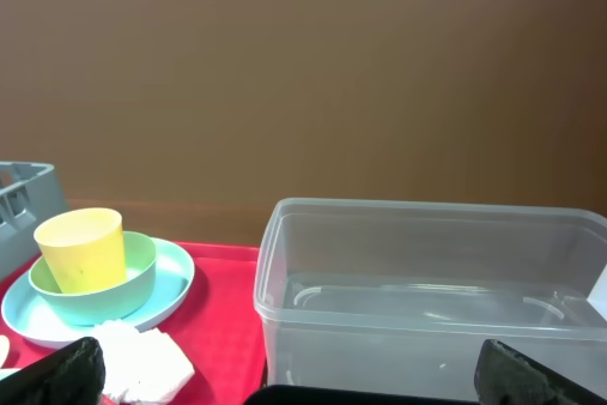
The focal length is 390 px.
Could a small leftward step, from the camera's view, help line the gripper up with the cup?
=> Yes.
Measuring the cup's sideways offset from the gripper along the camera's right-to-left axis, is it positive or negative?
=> Positive.
